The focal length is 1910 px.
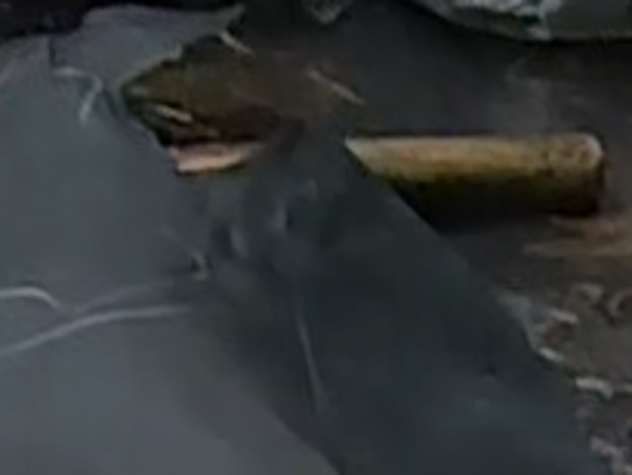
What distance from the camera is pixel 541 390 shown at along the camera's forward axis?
0.52 meters

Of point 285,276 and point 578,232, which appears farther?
point 578,232

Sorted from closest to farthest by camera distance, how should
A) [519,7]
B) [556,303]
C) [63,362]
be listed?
1. [63,362]
2. [556,303]
3. [519,7]

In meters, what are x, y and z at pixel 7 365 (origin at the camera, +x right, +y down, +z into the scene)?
(-0.078, 0.032, 0.508)

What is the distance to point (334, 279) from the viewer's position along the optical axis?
529mm

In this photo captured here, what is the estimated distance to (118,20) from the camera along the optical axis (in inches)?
24.96

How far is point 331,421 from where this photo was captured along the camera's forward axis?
0.49 meters

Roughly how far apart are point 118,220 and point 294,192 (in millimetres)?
49

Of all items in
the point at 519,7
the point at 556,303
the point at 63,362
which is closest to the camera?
the point at 63,362

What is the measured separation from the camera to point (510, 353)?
0.53 m

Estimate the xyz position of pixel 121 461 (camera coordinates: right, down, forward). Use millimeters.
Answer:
(-46, 54, 475)

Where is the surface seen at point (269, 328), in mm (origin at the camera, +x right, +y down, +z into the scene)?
(-12, 24, 519)

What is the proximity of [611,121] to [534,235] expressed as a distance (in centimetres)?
7.8

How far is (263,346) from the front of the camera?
51.3 cm

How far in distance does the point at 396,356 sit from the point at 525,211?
0.10 m

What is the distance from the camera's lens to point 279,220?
21.63 inches

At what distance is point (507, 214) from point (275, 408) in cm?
13.7

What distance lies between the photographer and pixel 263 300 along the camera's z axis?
0.53m

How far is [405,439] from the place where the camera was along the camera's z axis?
0.49 meters

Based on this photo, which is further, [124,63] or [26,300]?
[124,63]

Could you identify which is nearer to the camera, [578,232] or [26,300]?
[26,300]

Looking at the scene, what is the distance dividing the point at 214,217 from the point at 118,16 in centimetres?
11.4

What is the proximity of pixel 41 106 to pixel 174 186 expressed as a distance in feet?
0.17
